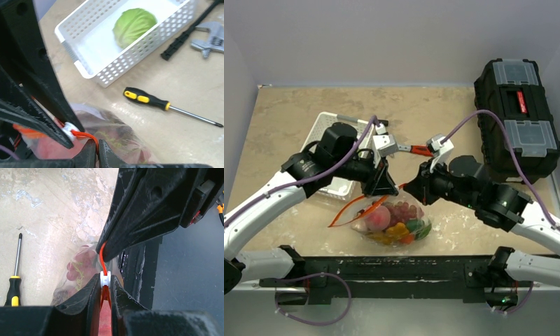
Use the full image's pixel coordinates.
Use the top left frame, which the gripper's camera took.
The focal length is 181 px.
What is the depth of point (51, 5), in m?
0.682
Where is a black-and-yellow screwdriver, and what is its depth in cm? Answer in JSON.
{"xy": [154, 103], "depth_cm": 37.1}
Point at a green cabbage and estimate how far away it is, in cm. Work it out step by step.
Location: (134, 21)
Endpoints: (114, 37), (147, 11)
Span in the image = sqrt((147 - 114)^2 + (37 - 11)^2) = 42 px
Physical span: about 9.0 cm
Distance from the camera = focal length * physical span / span in the image = 181 * 9.0 / 42 = 38.8 cm
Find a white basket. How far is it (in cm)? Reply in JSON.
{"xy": [104, 70], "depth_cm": 38.3}
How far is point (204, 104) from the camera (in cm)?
34.9
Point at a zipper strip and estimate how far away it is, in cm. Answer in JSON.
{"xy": [86, 136], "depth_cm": 14.8}
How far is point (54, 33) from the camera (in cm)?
60.7
